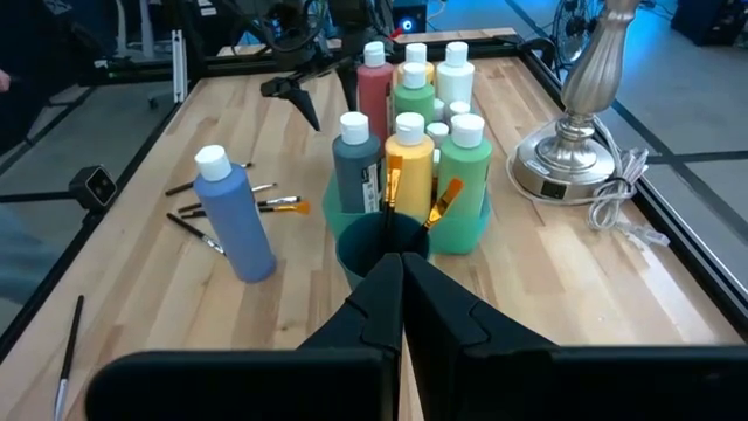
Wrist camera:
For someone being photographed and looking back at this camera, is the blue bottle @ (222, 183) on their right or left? right
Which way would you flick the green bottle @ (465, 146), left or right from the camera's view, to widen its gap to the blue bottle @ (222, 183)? right
